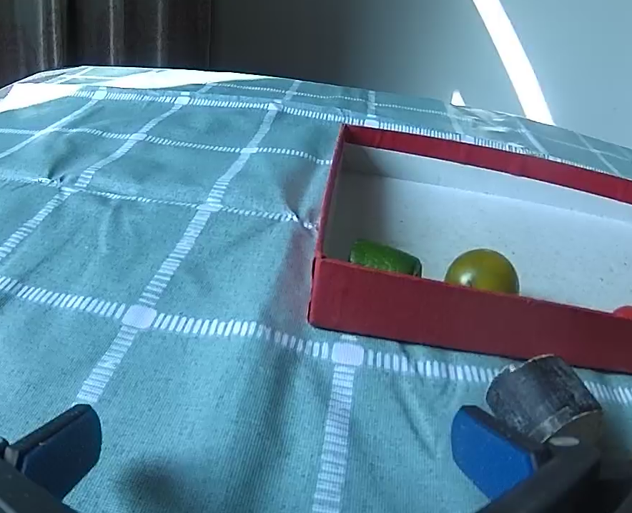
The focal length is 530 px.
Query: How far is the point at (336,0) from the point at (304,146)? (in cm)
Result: 87.5 cm
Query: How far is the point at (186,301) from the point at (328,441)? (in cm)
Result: 9.4 cm
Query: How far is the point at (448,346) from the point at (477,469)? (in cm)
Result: 10.2 cm
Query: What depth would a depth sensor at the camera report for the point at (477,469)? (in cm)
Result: 12.0 cm
